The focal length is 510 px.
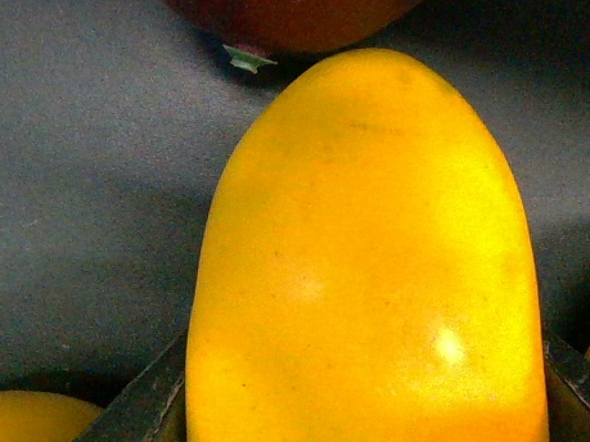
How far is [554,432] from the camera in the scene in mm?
79

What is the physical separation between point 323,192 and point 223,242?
0.67 inches

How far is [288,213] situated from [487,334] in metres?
0.032

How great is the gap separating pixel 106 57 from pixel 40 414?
0.072 metres

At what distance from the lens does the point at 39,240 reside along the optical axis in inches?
4.44

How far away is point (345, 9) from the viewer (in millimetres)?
75

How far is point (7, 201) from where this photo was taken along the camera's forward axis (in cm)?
11.1

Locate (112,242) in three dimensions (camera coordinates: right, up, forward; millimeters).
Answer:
(-40, -5, 115)

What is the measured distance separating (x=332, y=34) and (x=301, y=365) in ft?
0.166

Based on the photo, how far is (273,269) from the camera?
70mm

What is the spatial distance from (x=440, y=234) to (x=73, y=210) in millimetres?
80

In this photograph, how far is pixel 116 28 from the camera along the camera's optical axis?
0.355ft

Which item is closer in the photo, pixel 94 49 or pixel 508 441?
pixel 508 441

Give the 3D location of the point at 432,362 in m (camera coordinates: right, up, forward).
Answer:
(0.018, -0.018, 0.066)

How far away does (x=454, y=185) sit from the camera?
71 mm

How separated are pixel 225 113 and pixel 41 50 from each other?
3.9 centimetres

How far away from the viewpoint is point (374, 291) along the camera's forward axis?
0.220 ft

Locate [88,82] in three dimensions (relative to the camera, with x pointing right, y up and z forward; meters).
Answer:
(-0.043, 0.029, 0.109)

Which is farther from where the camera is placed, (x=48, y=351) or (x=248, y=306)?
(x=48, y=351)

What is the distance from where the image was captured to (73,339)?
118 mm

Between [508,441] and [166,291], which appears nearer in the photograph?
[508,441]
